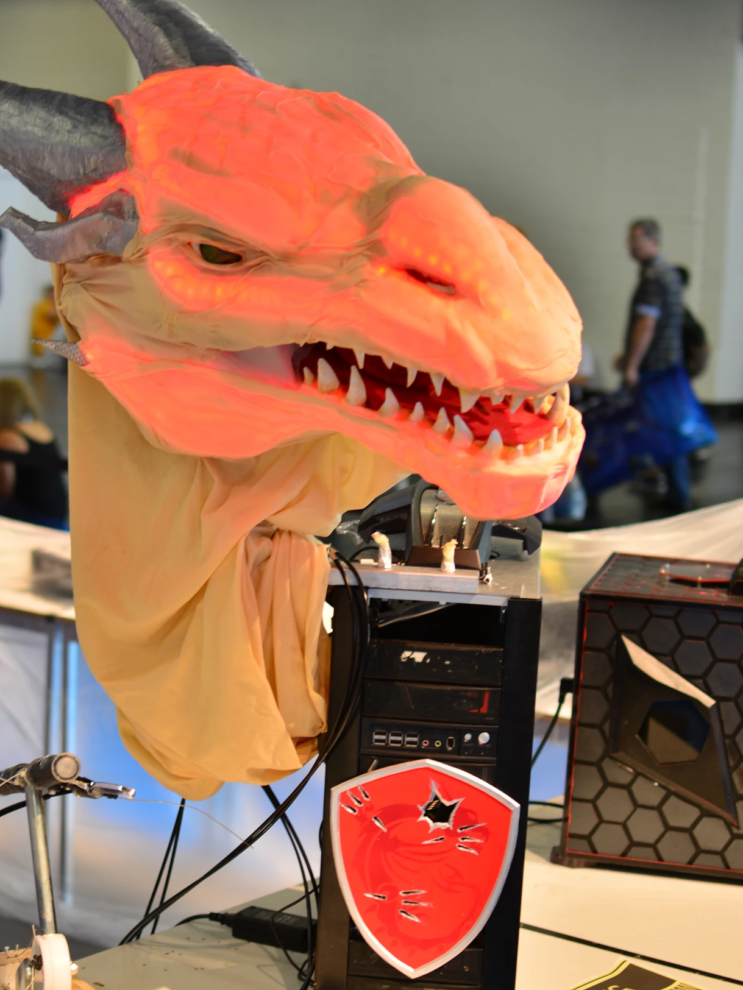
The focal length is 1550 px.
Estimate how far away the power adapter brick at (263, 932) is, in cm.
191.2
